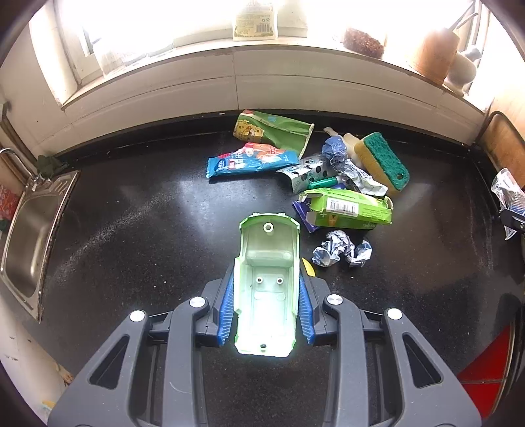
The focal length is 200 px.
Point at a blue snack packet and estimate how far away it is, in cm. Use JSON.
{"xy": [254, 157], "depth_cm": 31.7}
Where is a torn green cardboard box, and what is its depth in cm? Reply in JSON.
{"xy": [332, 208], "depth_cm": 22.6}
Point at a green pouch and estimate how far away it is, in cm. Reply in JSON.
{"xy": [254, 126], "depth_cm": 31.9}
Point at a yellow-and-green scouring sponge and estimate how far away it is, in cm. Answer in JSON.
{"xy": [380, 160], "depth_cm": 25.5}
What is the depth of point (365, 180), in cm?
25.4
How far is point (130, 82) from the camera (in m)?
0.264
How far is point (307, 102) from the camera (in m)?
0.339
